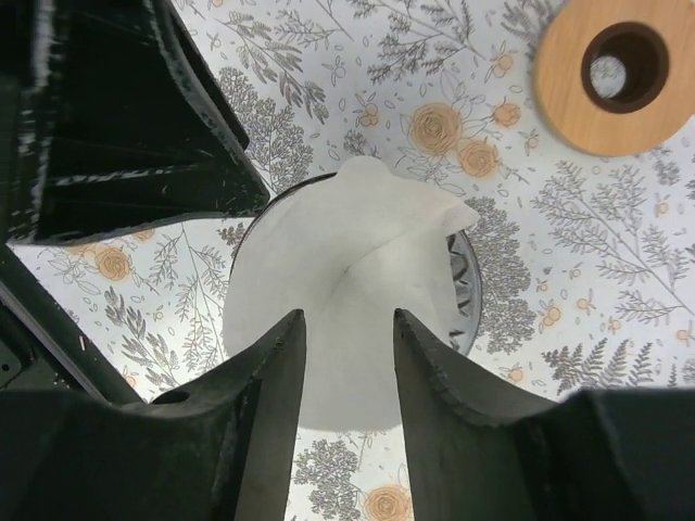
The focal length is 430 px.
far object point (114,93) vs point (17,351): point (17,351)
point (378,370) distance from lens (cm): 17.3
range to point (266,26) (cm): 32.1
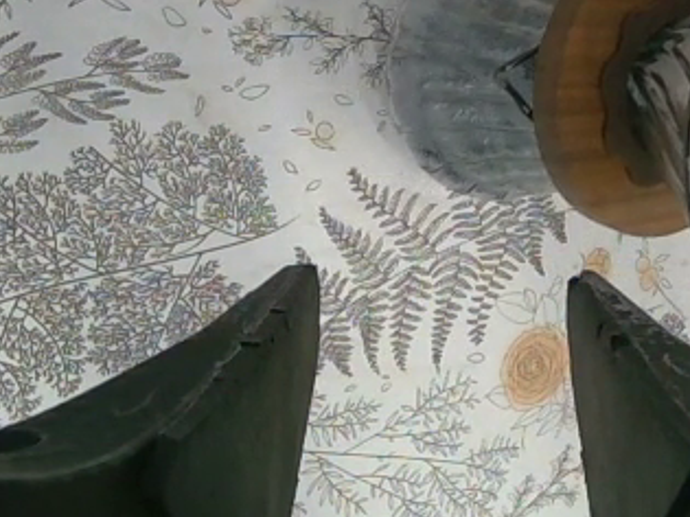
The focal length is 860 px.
far object point (507,5) vs point (58,115): point (507,5)
point (417,292) distance from lens (cm): 36.8
range to point (106,143) (cm): 29.8
